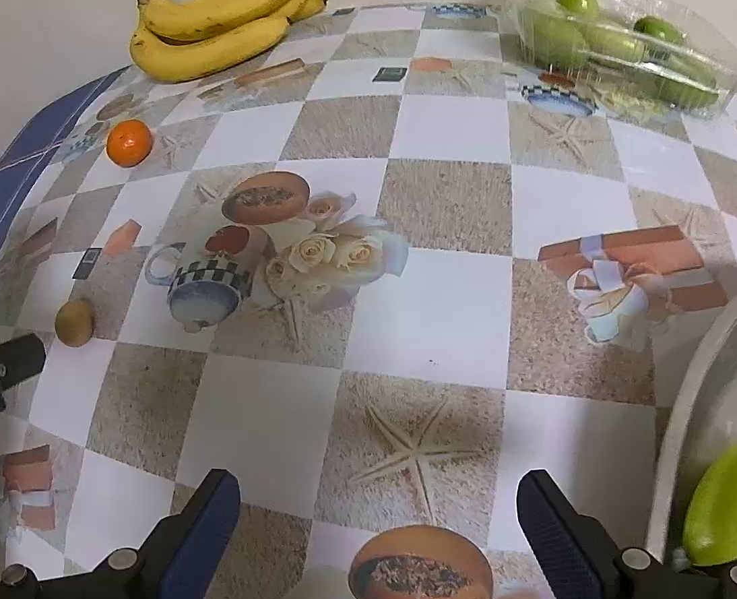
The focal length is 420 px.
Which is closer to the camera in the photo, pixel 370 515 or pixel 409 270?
pixel 370 515

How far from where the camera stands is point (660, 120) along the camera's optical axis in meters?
0.213

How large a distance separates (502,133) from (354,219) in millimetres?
102

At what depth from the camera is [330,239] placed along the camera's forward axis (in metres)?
0.198

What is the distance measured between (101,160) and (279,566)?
35.0 cm

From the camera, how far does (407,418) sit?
0.152 m

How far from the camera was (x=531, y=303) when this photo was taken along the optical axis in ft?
0.543

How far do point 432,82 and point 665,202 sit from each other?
6.48 inches

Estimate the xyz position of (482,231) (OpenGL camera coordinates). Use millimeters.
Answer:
(52, 33, -187)

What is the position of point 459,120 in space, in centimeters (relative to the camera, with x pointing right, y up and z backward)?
(5.3, 10.9, -22.7)

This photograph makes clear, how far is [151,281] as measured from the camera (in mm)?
211

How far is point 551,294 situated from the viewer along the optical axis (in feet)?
0.543

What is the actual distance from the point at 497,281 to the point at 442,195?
0.055 metres

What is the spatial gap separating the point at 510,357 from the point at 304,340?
0.086 meters

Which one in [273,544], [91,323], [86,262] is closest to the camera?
[273,544]

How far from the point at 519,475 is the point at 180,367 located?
0.157m

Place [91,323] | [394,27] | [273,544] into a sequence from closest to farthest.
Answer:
[273,544]
[91,323]
[394,27]

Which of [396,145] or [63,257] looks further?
[63,257]

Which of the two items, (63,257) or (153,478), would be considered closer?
(153,478)

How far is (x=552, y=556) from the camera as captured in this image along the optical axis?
0.251 ft

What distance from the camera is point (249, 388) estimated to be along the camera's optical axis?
0.170m

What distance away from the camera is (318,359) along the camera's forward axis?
0.559ft

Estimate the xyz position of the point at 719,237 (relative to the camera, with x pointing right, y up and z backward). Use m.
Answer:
(0.191, 0.044, -0.165)
